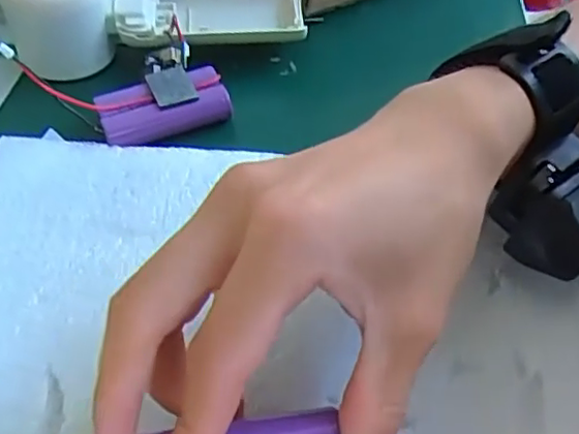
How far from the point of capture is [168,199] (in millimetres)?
292

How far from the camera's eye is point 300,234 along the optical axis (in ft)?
0.535

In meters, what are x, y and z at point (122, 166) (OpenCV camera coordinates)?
(-0.079, -0.024, 0.310)

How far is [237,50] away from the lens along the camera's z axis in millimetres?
380

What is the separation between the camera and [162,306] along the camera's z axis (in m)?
0.177

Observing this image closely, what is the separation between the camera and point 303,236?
0.536 ft

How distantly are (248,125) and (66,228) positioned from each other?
13.1 cm

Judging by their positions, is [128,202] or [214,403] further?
[128,202]

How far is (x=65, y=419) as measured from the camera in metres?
0.228

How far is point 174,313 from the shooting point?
177mm

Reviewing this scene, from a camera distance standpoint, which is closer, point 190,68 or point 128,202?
point 128,202

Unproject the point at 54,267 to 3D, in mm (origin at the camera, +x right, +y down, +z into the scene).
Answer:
(-97, 21, 271)

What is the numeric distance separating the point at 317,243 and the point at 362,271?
0.055 feet

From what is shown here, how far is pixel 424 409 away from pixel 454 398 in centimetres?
1.2

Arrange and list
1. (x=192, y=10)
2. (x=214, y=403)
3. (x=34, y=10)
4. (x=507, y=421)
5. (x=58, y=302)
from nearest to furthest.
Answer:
(x=214, y=403), (x=507, y=421), (x=58, y=302), (x=34, y=10), (x=192, y=10)

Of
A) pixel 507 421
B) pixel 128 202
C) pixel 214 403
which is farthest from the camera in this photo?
pixel 128 202

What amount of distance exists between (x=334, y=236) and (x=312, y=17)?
0.902ft

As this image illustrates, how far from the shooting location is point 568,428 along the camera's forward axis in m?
0.218

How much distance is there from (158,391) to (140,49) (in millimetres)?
234

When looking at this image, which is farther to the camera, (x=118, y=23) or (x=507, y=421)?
(x=118, y=23)

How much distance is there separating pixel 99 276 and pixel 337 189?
0.134 metres

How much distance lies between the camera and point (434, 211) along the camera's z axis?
0.187 meters

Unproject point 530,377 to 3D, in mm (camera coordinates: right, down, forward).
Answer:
(87, 58, 231)
